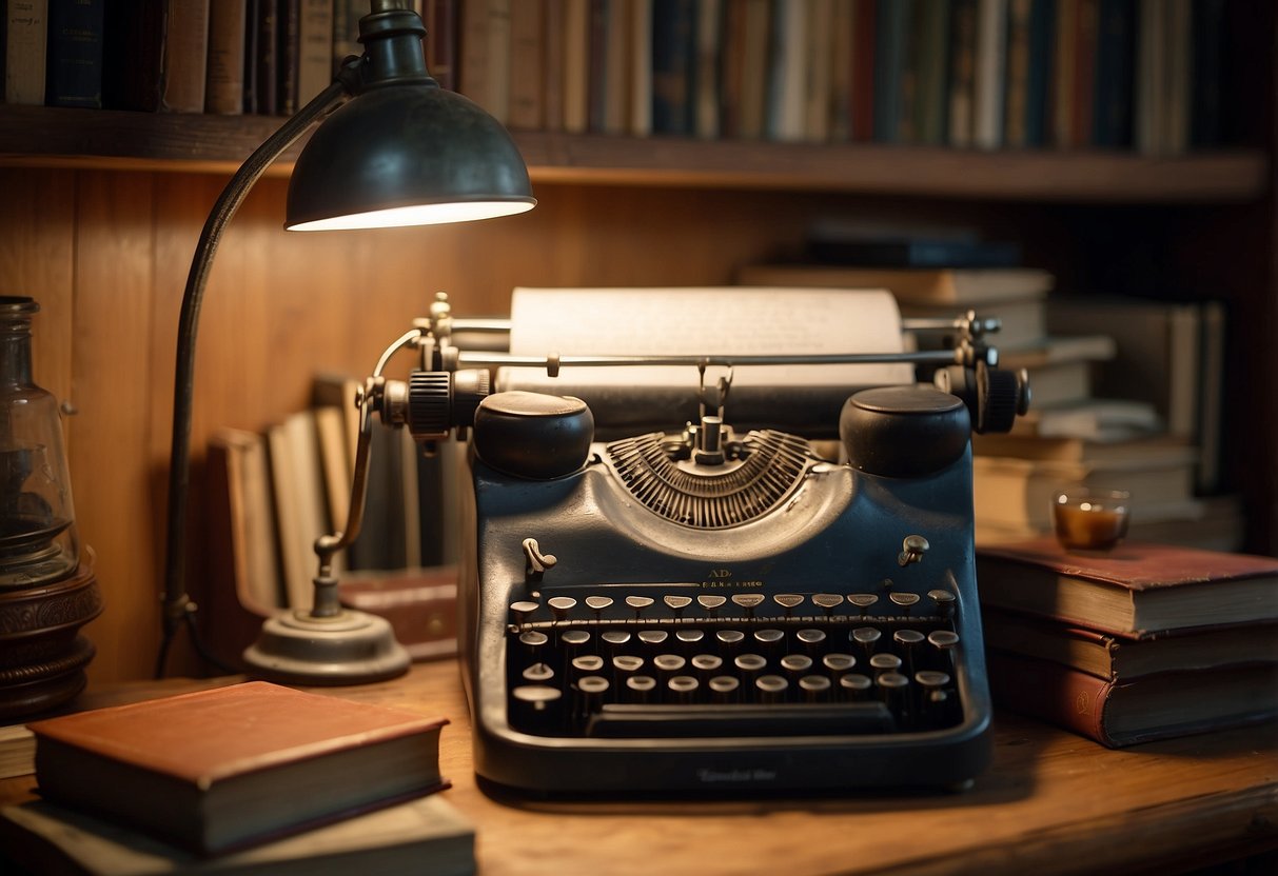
Of the two, the spot at x=1276, y=80 and the typewriter keyboard @ x=732, y=664, which is closest to the camera? Use a full sentence.
Comparing the spot at x=1276, y=80 and the typewriter keyboard @ x=732, y=664, the smaller distance from the camera belongs to the typewriter keyboard @ x=732, y=664.
Which would the camera see as farther away: the metal lamp arm @ x=192, y=324 or the leather-bound book @ x=237, y=762? Use a full sentence.
Comparing the metal lamp arm @ x=192, y=324 with the leather-bound book @ x=237, y=762, the object at greater depth is the metal lamp arm.
Tell me which of the vintage typewriter @ x=719, y=570 and the spot at x=699, y=50 sits nearer to the lens. Use a full sentence.
Between the vintage typewriter @ x=719, y=570 and the spot at x=699, y=50, the one closer to the camera is the vintage typewriter @ x=719, y=570.
Need depth of the spot at x=250, y=108 from the camera. Use a full sentence.
The camera is separated from the spot at x=250, y=108 by 1.28m.
Are the camera and the small glass cup @ x=1090, y=517 separated by more than 3m?
No
Estimate the true distance between the spot at x=1167, y=603 and the small glass cup @ x=1090, y=517. Use a full sentence.
The direct distance between the spot at x=1167, y=603 and the small glass cup @ x=1090, y=517 works out to 0.11m.
What is the depth value of the spot at x=1167, y=603? Use a full sentence.
The distance from the camera to the spot at x=1167, y=603 is 1.22m.
